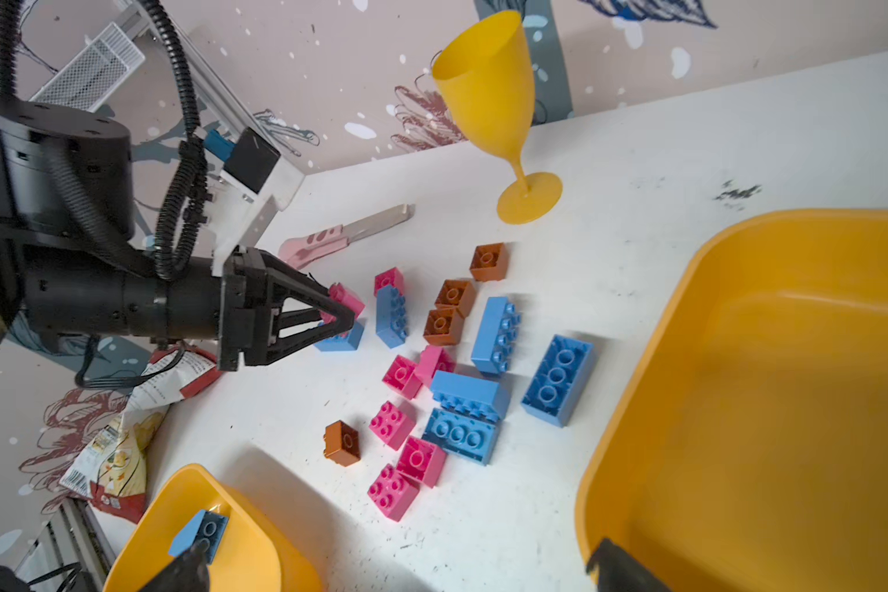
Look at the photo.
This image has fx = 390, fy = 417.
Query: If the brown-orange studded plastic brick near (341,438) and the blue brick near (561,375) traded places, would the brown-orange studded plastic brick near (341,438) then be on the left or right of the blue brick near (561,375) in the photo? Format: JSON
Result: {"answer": "right"}
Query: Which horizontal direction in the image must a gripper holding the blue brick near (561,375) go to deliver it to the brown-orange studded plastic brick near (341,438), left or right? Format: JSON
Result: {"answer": "left"}
